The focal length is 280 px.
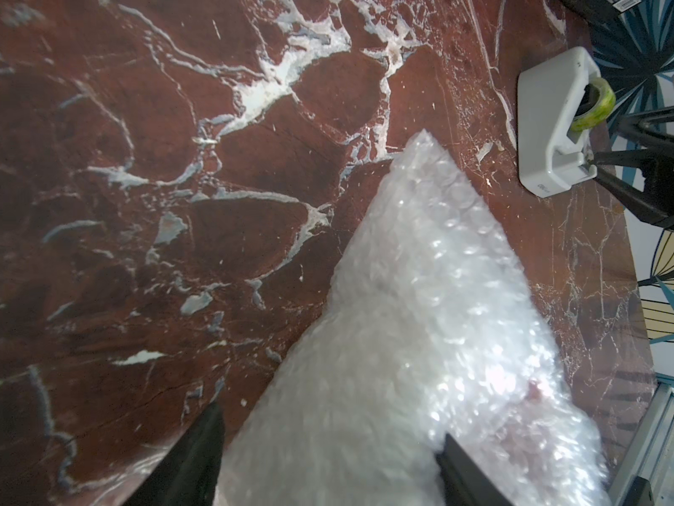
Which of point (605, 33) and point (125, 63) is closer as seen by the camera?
point (125, 63)

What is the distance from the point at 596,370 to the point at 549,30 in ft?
1.270

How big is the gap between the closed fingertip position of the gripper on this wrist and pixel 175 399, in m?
0.060

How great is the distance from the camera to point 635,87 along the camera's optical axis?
48.0 cm

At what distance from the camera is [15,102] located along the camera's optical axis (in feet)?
0.292

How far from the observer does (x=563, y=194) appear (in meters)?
0.354

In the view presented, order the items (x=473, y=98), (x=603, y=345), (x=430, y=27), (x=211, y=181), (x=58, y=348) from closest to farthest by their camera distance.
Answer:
1. (x=58, y=348)
2. (x=211, y=181)
3. (x=430, y=27)
4. (x=473, y=98)
5. (x=603, y=345)

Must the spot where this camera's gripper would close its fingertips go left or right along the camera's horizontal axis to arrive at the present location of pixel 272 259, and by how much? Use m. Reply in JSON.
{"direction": "left", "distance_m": 0.024}

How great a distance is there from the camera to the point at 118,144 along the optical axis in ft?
0.347

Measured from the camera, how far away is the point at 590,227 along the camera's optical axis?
392 mm

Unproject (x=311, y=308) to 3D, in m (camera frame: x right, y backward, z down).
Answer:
(-0.014, -0.150, 0.027)

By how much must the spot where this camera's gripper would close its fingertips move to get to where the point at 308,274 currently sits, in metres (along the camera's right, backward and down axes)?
(-0.007, -0.056, -0.039)

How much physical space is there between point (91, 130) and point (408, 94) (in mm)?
193

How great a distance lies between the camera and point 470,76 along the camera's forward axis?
0.261 meters

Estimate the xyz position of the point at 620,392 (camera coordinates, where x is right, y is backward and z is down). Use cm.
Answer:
(36.1, -39.9, 16.8)

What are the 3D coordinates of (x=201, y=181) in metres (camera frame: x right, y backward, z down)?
(-0.062, -0.123, -0.030)

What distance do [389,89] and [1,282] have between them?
8.65 inches

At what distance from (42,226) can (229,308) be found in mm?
73

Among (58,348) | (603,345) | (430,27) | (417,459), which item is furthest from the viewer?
(603,345)

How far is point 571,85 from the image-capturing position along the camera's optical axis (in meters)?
0.271

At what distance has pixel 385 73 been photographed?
199 millimetres

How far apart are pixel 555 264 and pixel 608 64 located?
0.396 metres

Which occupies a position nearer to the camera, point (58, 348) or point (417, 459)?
point (417, 459)

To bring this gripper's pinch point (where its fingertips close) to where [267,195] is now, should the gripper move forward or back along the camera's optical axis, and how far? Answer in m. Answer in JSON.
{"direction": "forward", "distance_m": 0.046}

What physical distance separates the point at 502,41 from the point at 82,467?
42.5 centimetres

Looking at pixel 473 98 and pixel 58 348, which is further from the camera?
pixel 473 98

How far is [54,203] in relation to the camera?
0.305 ft
